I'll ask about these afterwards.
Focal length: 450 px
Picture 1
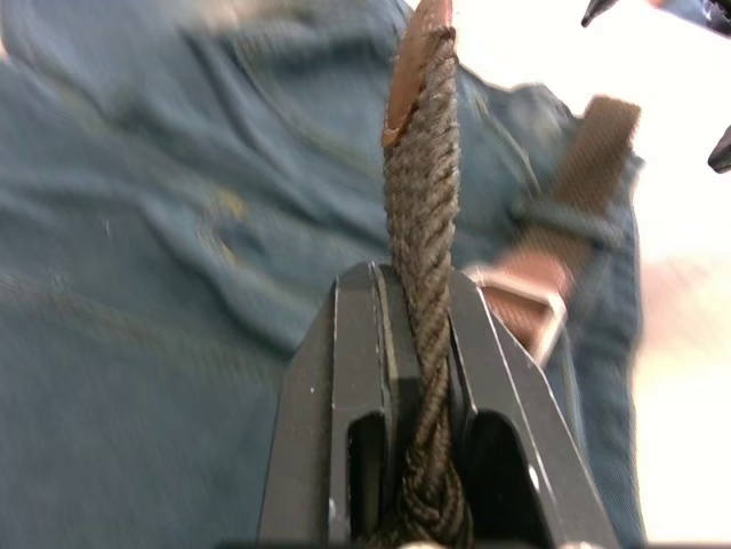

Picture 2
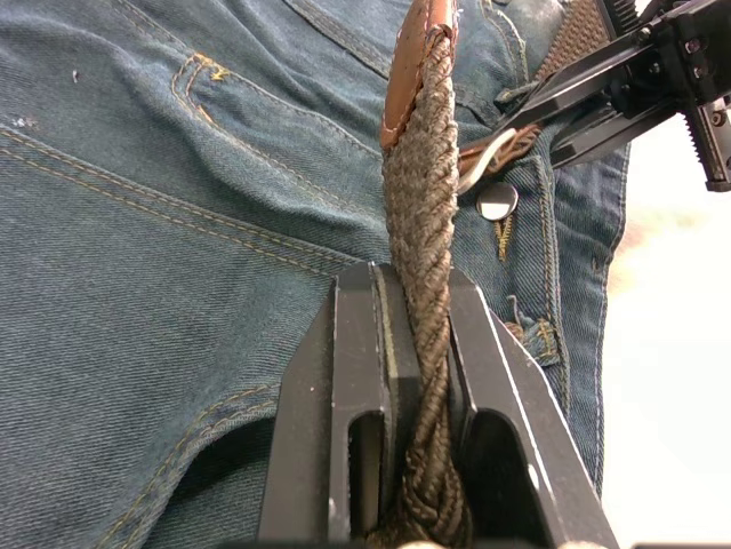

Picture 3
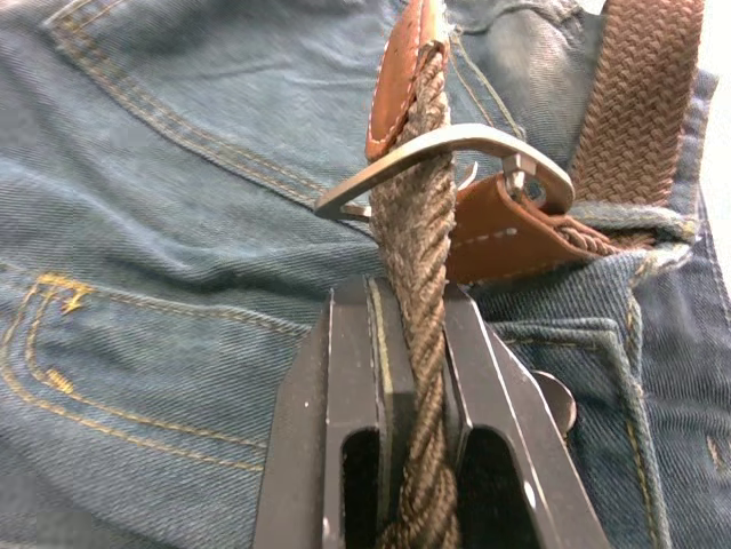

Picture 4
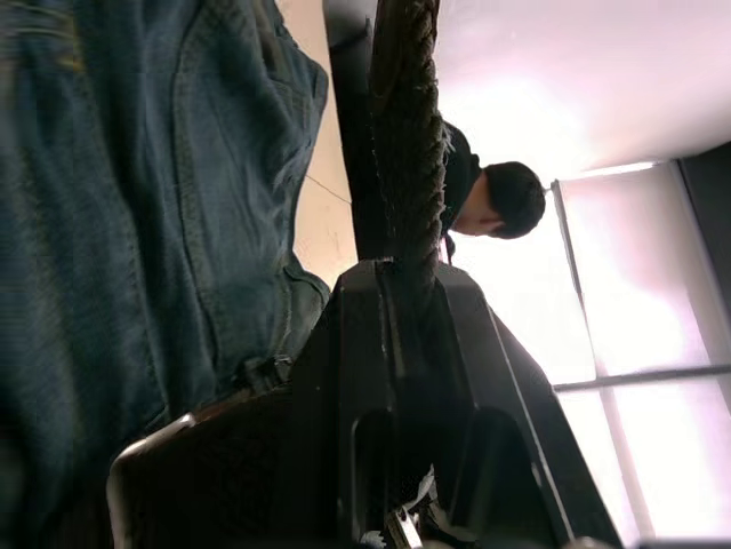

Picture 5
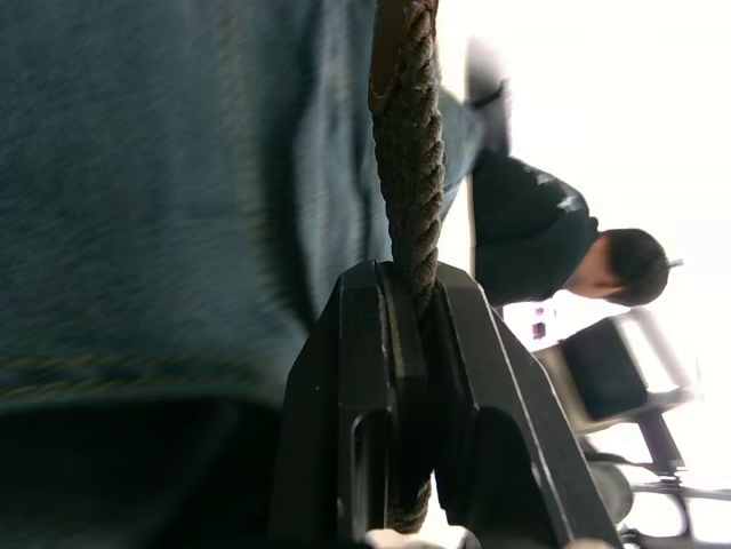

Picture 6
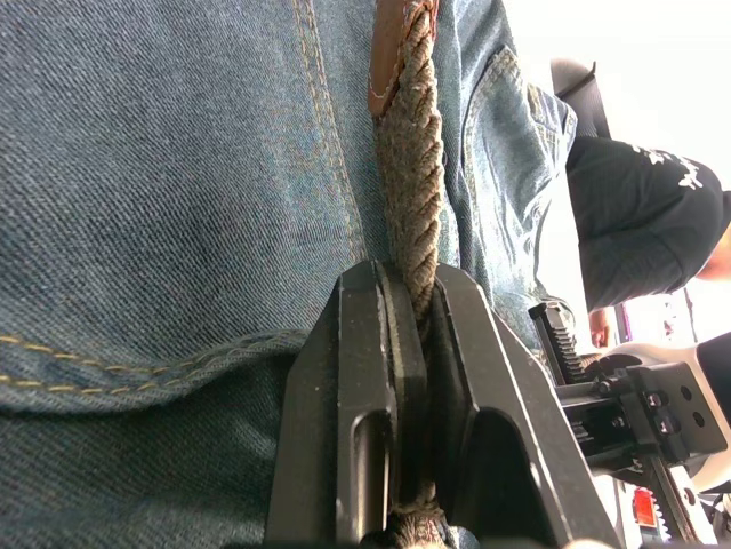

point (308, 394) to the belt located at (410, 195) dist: 37 millimeters
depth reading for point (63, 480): 70 millimeters
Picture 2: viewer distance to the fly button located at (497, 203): 202 millimeters
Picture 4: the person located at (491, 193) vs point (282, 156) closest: point (282, 156)
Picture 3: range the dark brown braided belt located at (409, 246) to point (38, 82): 200 millimeters
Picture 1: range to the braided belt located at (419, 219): 69 millimeters
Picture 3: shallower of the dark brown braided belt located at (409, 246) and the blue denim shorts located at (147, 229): the dark brown braided belt
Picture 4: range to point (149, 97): 184 millimeters
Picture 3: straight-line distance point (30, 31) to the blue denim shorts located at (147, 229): 113 millimeters
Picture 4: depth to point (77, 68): 148 millimeters
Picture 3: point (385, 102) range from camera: 86 millimeters
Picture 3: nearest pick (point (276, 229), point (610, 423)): point (610, 423)
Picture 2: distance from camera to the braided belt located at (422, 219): 71 millimeters
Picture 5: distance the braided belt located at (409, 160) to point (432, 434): 41 millimeters
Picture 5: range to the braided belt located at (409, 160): 70 millimeters
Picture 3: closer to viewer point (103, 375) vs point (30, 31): point (103, 375)
